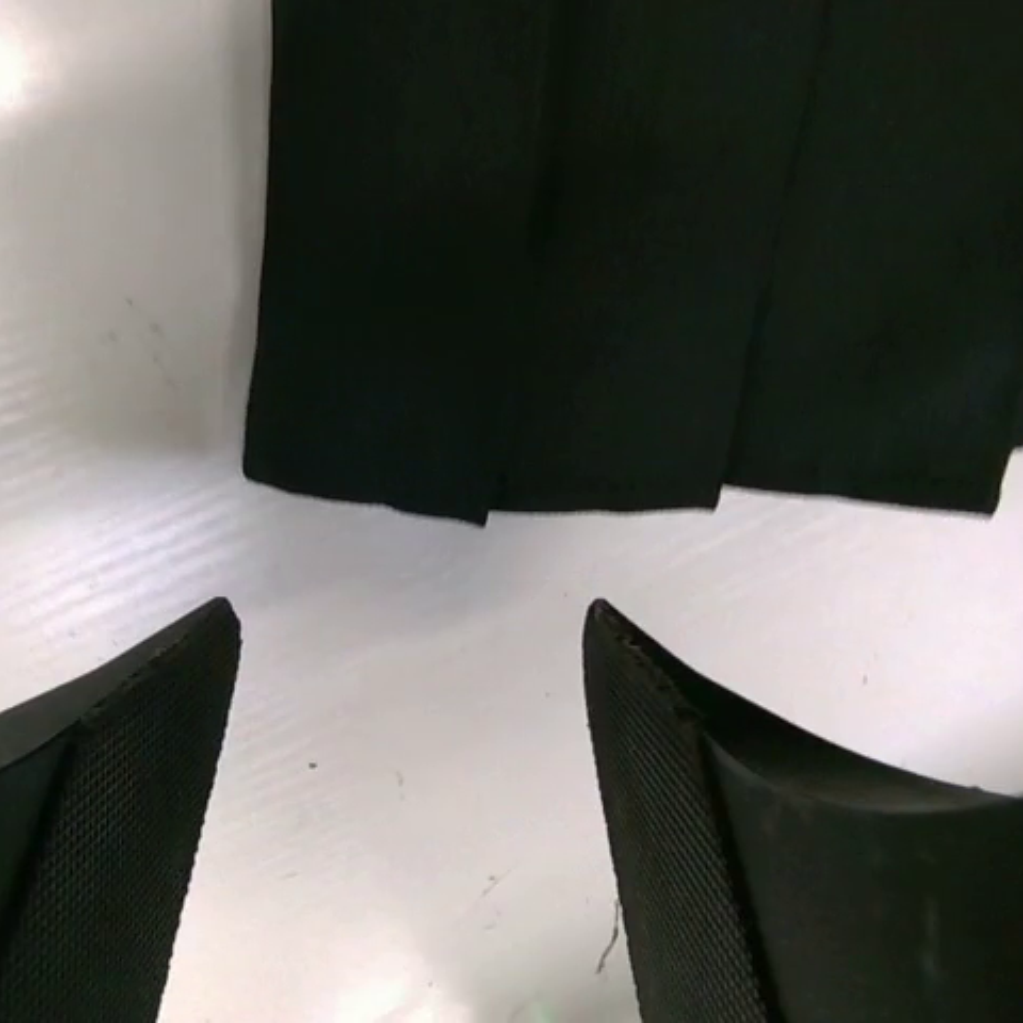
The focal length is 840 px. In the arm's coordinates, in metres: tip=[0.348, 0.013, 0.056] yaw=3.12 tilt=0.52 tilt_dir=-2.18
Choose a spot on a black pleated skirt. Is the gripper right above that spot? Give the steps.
Black pleated skirt: pixel (606, 254)
Where the gripper would land: (349, 502)
Offset right in the picture ≈ 0.049 m
Offset up in the picture ≈ 0.056 m
Picture right, in the arm's axes = (cos(yaw), sin(yaw)) = (cos(3.12), sin(3.12)) = (-1.000, 0.022)
Picture up, in the arm's axes = (-sin(yaw), cos(yaw)) = (-0.022, -1.000)
Move = offset right * picture right + offset up * picture up = 0.049 * (-1.000, 0.022) + 0.056 * (-0.022, -1.000) = (-0.050, -0.055) m
New position = tip + move = (0.348, 0.013) + (-0.050, -0.055) = (0.298, -0.042) m
Distance to move = sqrt((-0.050)^2 + (-0.055)^2) = 0.074 m
Lined up (within 0.02 m)? 0.074 >= 0.02, so no
